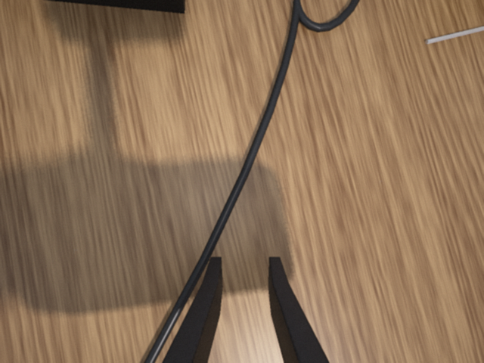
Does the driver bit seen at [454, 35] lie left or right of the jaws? Right.
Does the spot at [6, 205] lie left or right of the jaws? Left.
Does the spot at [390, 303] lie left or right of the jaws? Right.
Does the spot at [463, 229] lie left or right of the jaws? Right.
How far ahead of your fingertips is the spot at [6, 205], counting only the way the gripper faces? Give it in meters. Roughly 0.019 m.
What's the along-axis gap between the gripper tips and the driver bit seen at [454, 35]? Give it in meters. Roughly 0.110 m.
